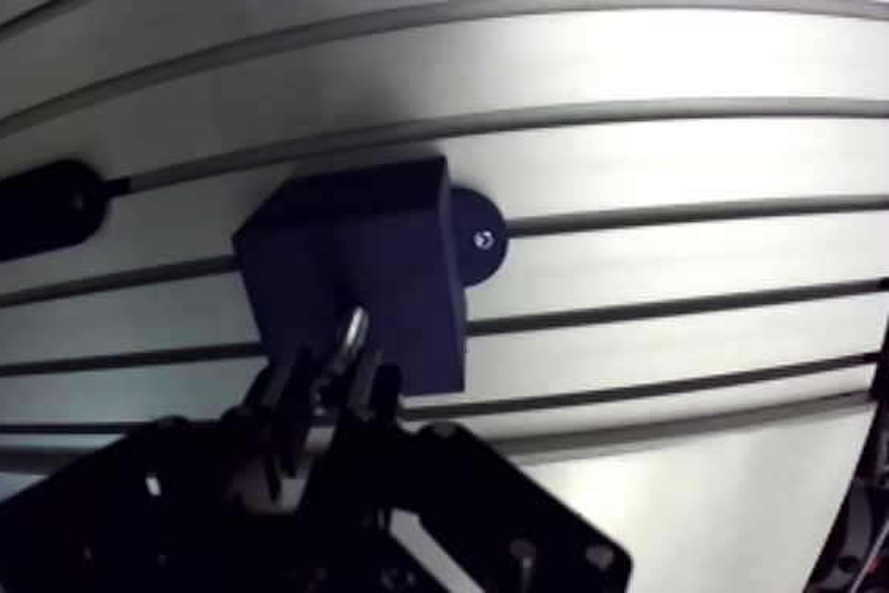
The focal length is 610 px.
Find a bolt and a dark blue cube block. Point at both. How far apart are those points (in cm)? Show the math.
Bolt: at (483, 237), depth ≈ 26.2 cm
Dark blue cube block: at (345, 242), depth ≈ 20.5 cm
Offset in the image plane ≈ 5.1 cm
Depth offset = 26.2 - 20.5 = 5.7 cm
Distance = √(offset in the image plane² + depth offset²) = √(5.1² + 5.7²) = 7.6 cm
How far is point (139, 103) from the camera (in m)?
0.249
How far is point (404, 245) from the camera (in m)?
0.204
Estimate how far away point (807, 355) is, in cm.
30.0
